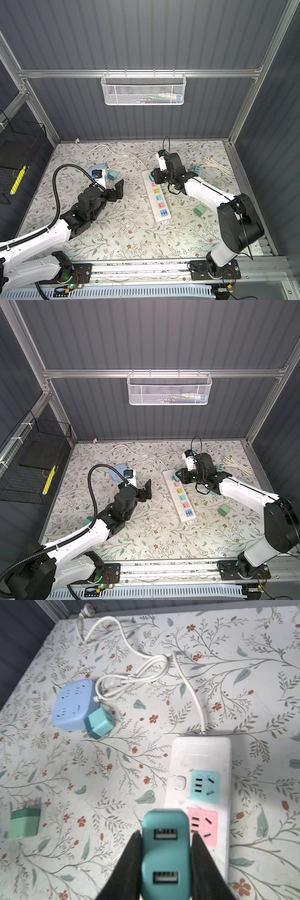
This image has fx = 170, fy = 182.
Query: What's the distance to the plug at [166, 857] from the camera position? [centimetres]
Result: 8.5 centimeters.
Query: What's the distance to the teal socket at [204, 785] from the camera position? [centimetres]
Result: 19.5 centimeters.
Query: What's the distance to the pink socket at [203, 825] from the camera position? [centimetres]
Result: 18.3 centimeters.
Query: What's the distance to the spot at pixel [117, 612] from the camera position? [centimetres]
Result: 48.1 centimeters.
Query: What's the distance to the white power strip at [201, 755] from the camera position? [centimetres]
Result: 20.8 centimeters.
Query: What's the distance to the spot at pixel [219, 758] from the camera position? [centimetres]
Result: 19.7 centimeters.
